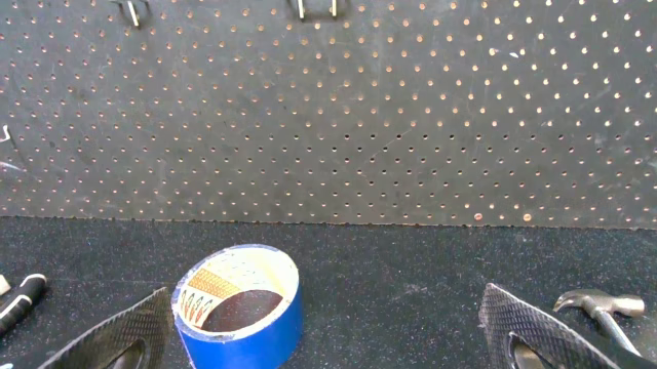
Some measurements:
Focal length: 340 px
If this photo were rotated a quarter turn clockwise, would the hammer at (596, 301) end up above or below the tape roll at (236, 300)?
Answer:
below
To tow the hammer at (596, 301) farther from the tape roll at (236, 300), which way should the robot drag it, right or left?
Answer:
right
